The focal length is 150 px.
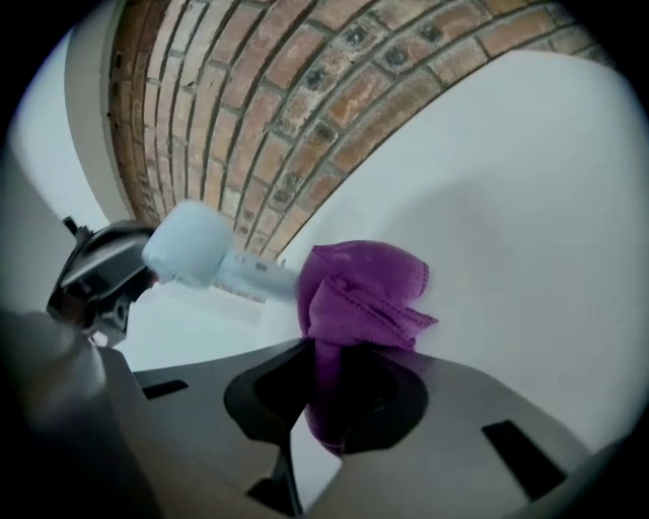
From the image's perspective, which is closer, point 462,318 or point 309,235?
point 462,318

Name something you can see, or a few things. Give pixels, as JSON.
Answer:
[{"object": "fan", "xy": [219, 263]}]

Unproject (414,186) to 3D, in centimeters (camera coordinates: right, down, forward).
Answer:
(9.9, -8.7, 15.0)

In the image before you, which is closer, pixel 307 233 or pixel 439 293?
pixel 439 293

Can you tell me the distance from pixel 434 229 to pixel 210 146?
430 mm

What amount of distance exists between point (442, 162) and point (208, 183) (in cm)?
48.7

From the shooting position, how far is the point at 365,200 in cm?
22.0

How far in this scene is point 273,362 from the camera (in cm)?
6.5

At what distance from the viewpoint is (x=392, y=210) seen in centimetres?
16.9

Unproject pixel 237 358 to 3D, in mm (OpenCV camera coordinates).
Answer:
(-45, 49, 63)

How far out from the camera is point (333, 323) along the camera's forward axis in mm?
93

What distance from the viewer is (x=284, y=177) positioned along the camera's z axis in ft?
1.002

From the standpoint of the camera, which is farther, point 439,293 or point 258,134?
point 258,134

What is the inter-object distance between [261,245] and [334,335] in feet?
1.661

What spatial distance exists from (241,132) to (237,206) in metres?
0.204

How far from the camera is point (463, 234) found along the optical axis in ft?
0.307

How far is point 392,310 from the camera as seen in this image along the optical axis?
0.089m

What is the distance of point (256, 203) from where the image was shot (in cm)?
36.9
